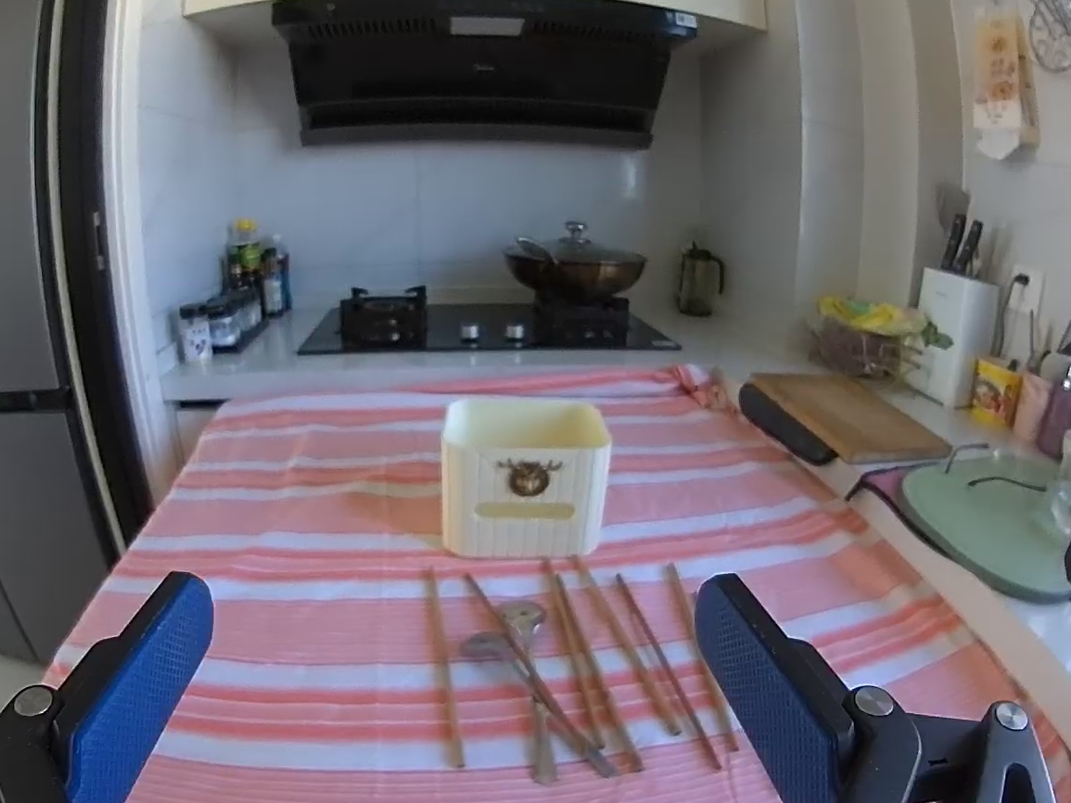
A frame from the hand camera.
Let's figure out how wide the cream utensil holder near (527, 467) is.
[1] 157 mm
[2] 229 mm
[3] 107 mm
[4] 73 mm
1
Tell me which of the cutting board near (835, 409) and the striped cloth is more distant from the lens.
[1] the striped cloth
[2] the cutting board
2
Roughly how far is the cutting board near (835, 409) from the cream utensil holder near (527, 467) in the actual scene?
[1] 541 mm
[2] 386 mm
1
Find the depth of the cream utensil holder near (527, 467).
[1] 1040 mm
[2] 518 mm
2
